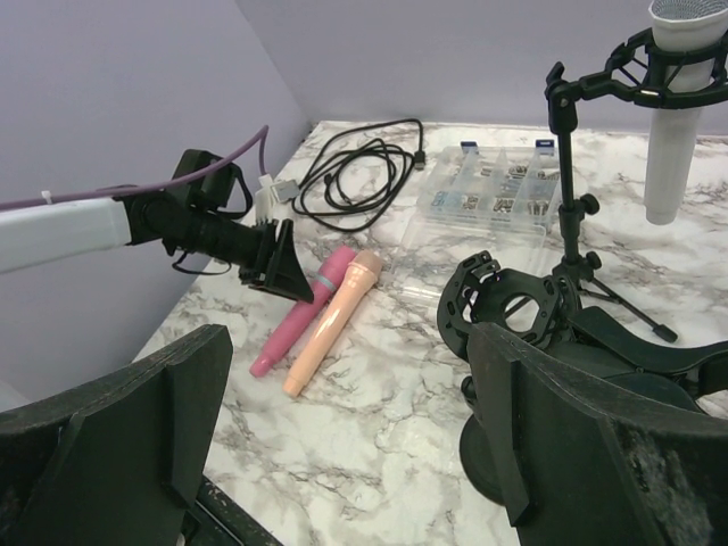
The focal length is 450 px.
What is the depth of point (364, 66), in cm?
83.0
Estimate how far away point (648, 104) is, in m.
0.303
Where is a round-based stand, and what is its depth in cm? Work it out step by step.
Pixel: (476, 457)
Edges: (467, 422), (486, 497)
Size in pixels = √((486 − 467)² + (497 − 422)²) = 77 px
Physical size ≈ 7.7 cm
Depth = focal length × physical size ÷ size in pixels = 450 × 7.7 ÷ 77 = 45.0 cm
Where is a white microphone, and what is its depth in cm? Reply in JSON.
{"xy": [686, 25], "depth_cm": 27.8}
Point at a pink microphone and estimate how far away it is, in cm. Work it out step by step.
Pixel: (332, 272)
Edges: (257, 376), (350, 248)
Size in pixels = √((350 − 257)² + (376 − 248)²) = 158 px
Physical size ≈ 23.3 cm
Depth = focal length × physical size ÷ size in pixels = 450 × 23.3 ÷ 158 = 66.4 cm
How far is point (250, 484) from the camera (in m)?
0.573
